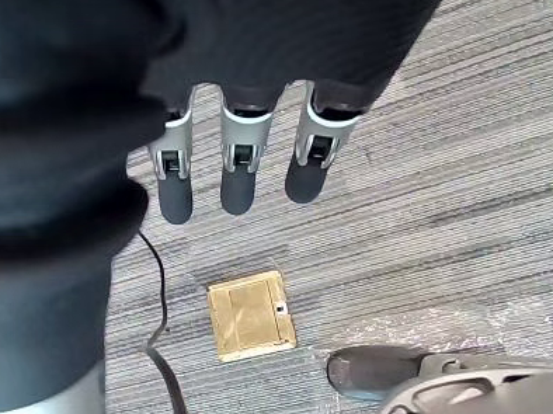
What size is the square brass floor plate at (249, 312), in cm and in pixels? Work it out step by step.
Physical size: about 10.5 cm
Opposite edges: (243, 278), (258, 354)
Apparent size = sqrt((258 - 243)^2 + (354 - 278)^2) = 77 px
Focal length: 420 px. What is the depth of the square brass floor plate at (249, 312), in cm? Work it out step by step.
Depth = focal length * physical size / apparent size = 420 * 10.5 / 77 = 57.3 cm
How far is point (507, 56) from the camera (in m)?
0.559
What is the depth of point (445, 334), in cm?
54.6
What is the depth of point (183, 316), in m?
0.637
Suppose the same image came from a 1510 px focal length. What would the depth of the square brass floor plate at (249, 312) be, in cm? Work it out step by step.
Depth = focal length * physical size / apparent size = 1510 * 10.5 / 77 = 205.9 cm
